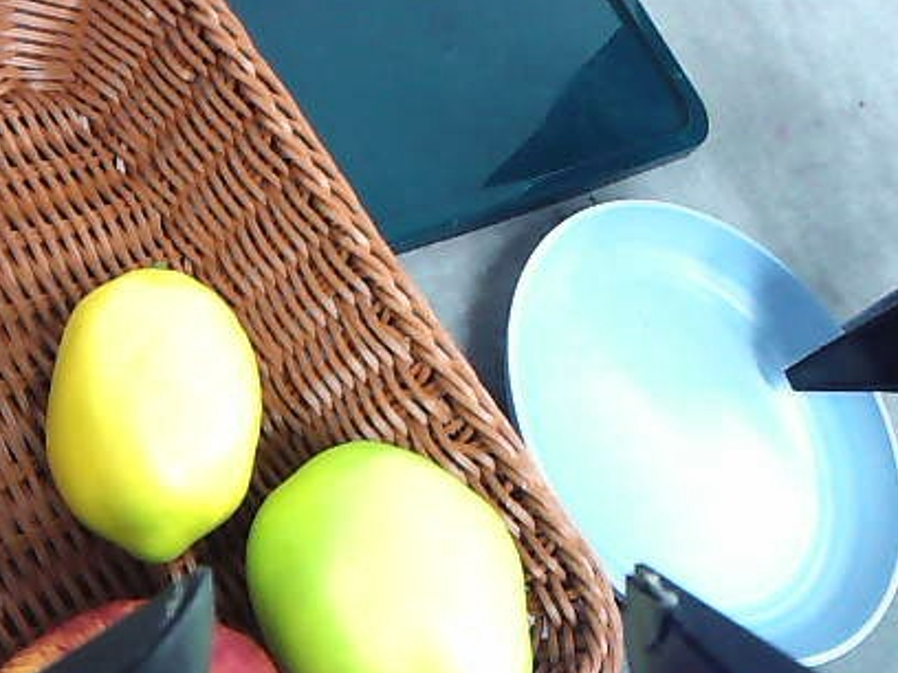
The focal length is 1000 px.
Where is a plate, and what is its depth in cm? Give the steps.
Location: (705, 423)
Endpoints: (577, 215), (848, 650)
Span in pixels = √((848 − 577)² + (650 − 215)²) = 513 px
Actual span ≈ 20.0 cm
Depth = focal length × actual span / span in pixels = 1000 × 20.0 / 513 = 39.0 cm
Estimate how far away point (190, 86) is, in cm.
31.9
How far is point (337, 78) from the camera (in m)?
0.406
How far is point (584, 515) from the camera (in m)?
0.378
